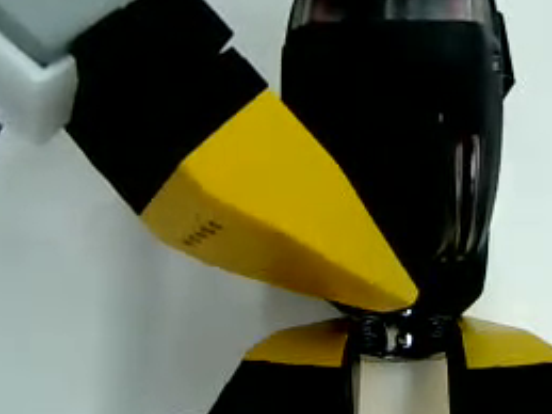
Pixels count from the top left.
- distance to the spot at 111,368 minus distance to the spot at 395,304: 7.1 cm
- the spot at 316,223 camera range: 6.7 cm
- further back: the spot at 318,212 or the spot at 512,28: the spot at 512,28
